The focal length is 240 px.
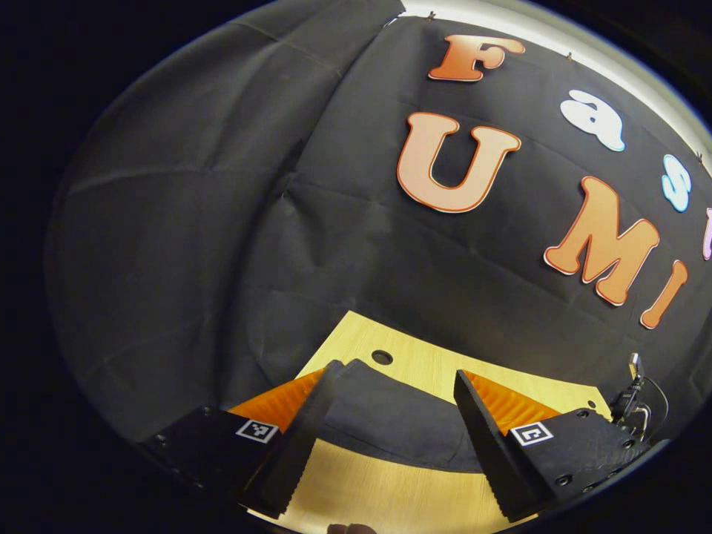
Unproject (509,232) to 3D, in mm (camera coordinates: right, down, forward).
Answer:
(388, -105, 512)

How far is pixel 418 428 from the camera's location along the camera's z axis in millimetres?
358

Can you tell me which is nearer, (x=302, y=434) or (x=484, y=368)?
(x=302, y=434)

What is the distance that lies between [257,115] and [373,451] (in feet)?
2.795

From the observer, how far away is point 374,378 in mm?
488

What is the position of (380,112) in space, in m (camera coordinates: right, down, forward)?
(0.046, -0.511, 0.554)

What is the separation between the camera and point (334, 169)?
64.8 cm

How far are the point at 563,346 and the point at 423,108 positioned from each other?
3.171 ft

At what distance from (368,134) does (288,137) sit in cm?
22.9

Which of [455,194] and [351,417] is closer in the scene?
[351,417]

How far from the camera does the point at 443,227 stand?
23.80 inches

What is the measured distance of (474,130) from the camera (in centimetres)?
46.4

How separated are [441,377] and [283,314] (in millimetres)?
595

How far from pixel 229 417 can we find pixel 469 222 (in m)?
0.640

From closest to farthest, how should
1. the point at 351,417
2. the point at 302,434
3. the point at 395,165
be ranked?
the point at 302,434, the point at 351,417, the point at 395,165

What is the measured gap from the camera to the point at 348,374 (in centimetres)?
47.7

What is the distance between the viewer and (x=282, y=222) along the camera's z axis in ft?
2.375

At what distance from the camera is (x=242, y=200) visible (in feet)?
1.838

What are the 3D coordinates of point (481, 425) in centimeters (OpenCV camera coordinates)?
(5.4, 8.5, 7.5)

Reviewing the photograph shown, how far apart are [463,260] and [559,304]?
341 mm

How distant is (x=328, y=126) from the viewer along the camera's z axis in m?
0.594

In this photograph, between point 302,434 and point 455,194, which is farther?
point 455,194

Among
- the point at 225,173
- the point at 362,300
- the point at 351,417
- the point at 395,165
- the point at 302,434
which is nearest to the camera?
the point at 302,434
